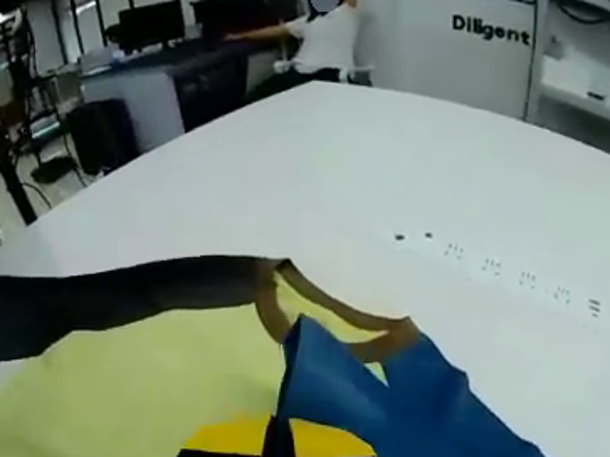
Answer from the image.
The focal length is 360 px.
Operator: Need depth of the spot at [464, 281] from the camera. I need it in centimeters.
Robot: The spot at [464, 281] sits about 30.9 cm away.
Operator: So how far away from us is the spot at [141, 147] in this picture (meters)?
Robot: It's about 2.226 m away.
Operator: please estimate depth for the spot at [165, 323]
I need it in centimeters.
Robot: Roughly 27.6 cm.
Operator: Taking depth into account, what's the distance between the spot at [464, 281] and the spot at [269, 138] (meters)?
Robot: roughly 0.419 m
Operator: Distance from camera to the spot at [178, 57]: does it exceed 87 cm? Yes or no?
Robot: Yes
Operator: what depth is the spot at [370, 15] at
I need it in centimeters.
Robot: Roughly 194.2 cm from the viewpoint.
